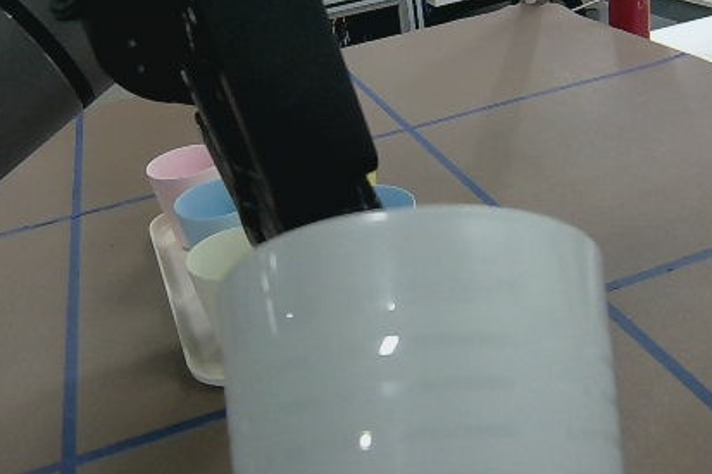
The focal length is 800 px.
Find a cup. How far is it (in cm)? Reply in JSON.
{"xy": [421, 388], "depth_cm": 13.5}
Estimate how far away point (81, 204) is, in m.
0.92
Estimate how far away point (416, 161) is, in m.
0.89
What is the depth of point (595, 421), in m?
0.15
